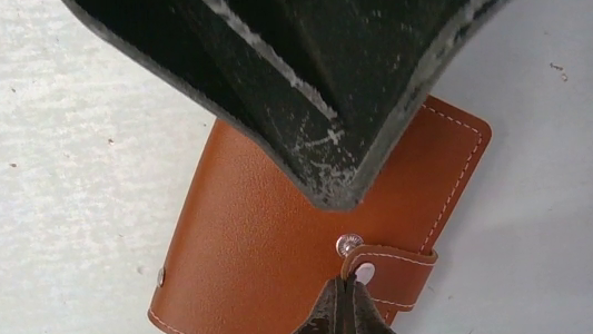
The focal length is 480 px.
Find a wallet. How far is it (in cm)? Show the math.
Position in the image: (258, 246)
Edge pixels: (196, 173), (431, 269)
Apparent span = √((431 − 196)² + (269 − 173)²) = 254 px
Actual span ≈ 8.1 cm
Distance = focal length × actual span ÷ apparent span = 480 × 8.1 ÷ 254 = 15.3 cm
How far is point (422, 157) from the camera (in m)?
0.146
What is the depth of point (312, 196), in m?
0.121
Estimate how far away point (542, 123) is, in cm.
16.4
